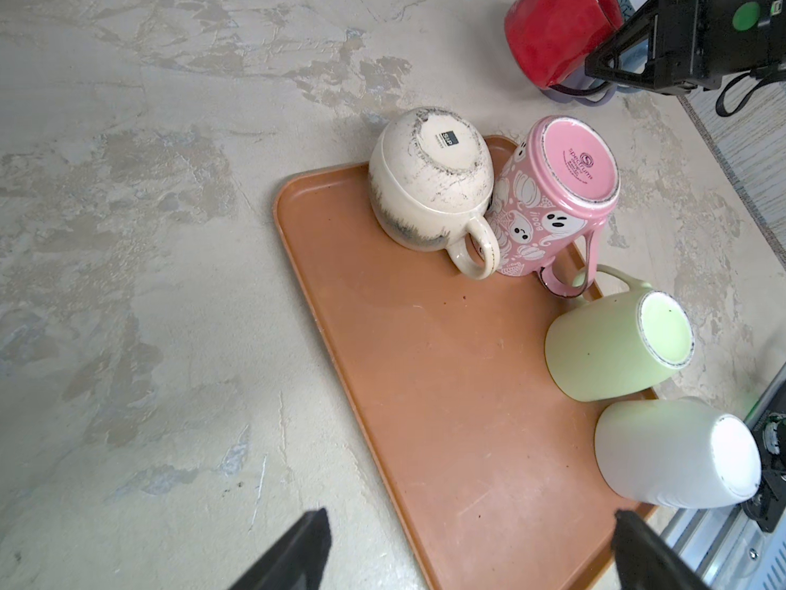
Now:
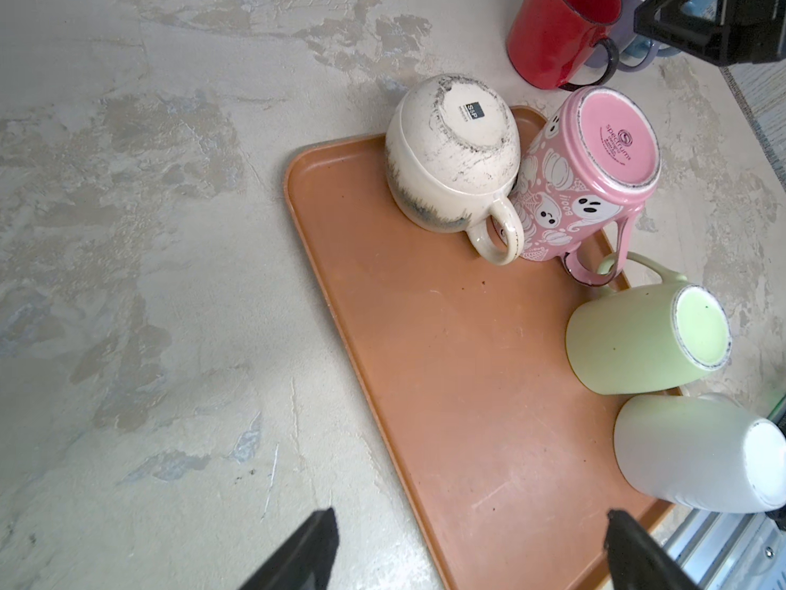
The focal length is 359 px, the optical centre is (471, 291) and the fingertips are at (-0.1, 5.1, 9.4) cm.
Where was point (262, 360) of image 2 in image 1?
[251, 374]
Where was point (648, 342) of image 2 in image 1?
[618, 347]
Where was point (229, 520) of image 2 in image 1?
[216, 533]
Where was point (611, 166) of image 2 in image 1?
[574, 185]
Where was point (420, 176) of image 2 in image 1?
[401, 197]
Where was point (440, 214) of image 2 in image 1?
[420, 232]
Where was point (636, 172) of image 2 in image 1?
[597, 189]
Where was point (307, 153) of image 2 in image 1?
[295, 180]
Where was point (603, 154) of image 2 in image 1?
[566, 174]
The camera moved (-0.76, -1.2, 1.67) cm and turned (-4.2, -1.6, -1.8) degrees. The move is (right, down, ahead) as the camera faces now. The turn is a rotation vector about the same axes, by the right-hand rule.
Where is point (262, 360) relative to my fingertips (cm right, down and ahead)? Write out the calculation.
Same point in image 1: (251, 374)
Lens distortion: small
Corrected for the turn = (251, 374) rotated by (4.2, 1.6, 1.8) degrees = (265, 339)
Parallax in y = 339 − 360 = -21 px
Pixels from centre = 339 − 291 = 48 px
Depth = (focal length × move down − pixels from centre × move ahead) / parallax = (359 × (-1.2) − 48 × 1.67) / (-21) = (-430.8 − 80.16) / (-21) = -510.96 / (-21) = 24.3 cm
Right of the camera ≈ -14.2 cm
Down from the camera ≈ 4.3 cm
Offset = (right, down, depth) − fingertips = (-14.2, 4.3, 24.3) − (-0.1, 5.1, 9.4) = (-14.1, -0.8, 14.9) cm
If I closed now, would that point be between the fingertips? no
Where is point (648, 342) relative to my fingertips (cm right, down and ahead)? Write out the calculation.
Same point in image 1: (618, 347)
Lens distortion: small
Corrected for the turn = (618, 347) rotated by (4.2, 1.6, 1.8) degrees = (627, 326)
Parallax in x = 627 − 648 = -21 px
Pixels from centre = 627 − 471 = 156 px
Depth = (focal length × move right − pixels from centre × move ahead) / parallax = (359 × (-0.76) − 156 × 1.67) / (-21) = (-272.84 − 260.52) / (-21) = -533.36 / (-21) = 25.4 cm
Right of the camera ≈ 12.6 cm
Down from the camera ≈ 3.4 cm
Offset = (right, down, depth) − fingertips = (12.6, 3.4, 25.4) − (-0.1, 5.1, 9.4) = (12.7, -1.7, 16.0) cm
If I closed now, would that point be between the fingertips? no
